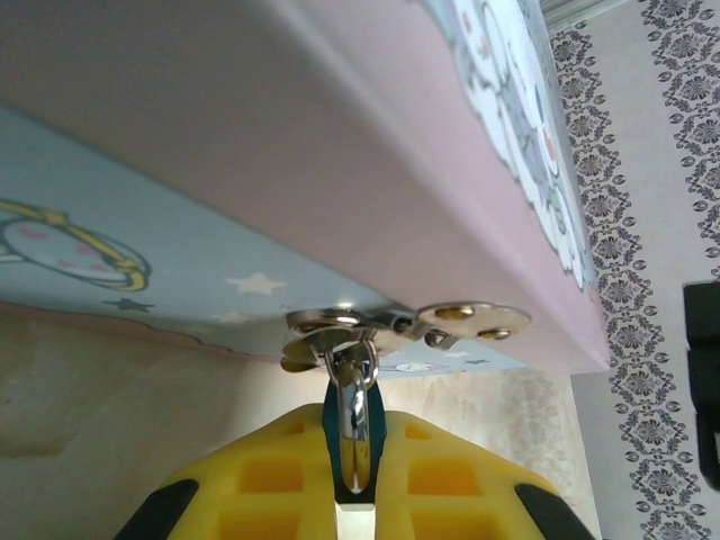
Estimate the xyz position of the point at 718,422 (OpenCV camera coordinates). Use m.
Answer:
(0.116, 0.047, 0.139)

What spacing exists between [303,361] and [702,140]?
2.187ft

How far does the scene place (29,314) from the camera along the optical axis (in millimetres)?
71

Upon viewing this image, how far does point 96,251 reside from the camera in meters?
0.052

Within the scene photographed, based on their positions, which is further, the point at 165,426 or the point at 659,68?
the point at 659,68

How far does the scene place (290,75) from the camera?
0.031 metres

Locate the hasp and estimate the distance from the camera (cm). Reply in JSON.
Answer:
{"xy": [405, 324], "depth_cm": 7.6}

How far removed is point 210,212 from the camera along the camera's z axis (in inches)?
1.74

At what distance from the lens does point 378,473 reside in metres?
0.068

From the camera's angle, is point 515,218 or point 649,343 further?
point 649,343

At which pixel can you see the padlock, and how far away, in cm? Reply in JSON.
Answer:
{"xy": [353, 419], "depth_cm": 7.4}

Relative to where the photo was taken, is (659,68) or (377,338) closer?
(377,338)

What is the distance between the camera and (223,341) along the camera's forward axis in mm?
92

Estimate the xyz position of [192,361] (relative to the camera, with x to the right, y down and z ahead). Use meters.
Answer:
(-0.035, 0.019, 0.096)

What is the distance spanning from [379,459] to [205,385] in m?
0.045

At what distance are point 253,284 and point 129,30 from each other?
0.038 meters

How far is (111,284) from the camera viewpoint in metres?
0.061

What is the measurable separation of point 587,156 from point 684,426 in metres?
0.369

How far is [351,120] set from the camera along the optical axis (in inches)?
1.33
